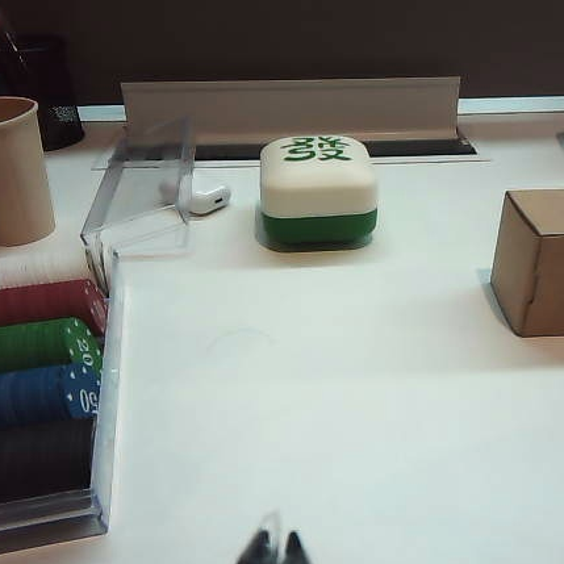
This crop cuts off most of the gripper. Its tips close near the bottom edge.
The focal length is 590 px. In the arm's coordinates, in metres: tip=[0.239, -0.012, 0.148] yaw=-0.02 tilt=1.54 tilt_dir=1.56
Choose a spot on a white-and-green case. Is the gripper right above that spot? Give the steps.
White-and-green case: at (317, 192)
Where the gripper would land: below the picture
Offset right in the picture ~ -0.009 m
Offset up in the picture ~ 0.341 m
Picture right, in the arm's axes = (cos(yaw), sin(yaw)) = (cos(-0.02), sin(-0.02)) = (1.000, -0.020)
Picture up, in the arm's axes = (-sin(yaw), cos(yaw)) = (0.020, 1.000)
Move = offset right * picture right + offset up * picture up = -0.009 * (1.000, -0.020) + 0.341 * (0.020, 1.000) = (-0.002, 0.341) m
New position = tip + move = (0.239, -0.012) + (-0.002, 0.341) = (0.237, 0.329) m
Length of the move = sqrt((-0.002)**2 + 0.341**2) = 0.341 m
Lined up (within 0.02 m)? 0.341 >= 0.02, so no
